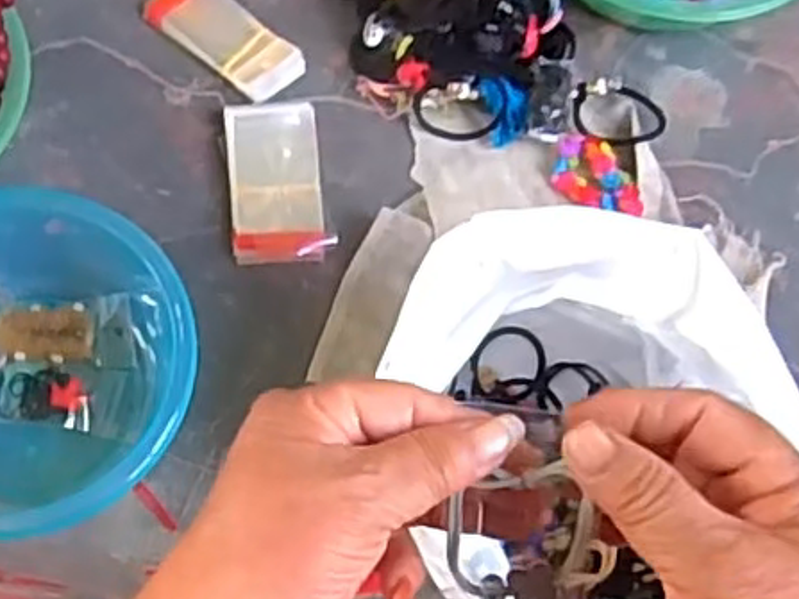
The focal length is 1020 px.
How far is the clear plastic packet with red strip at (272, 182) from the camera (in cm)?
73.4
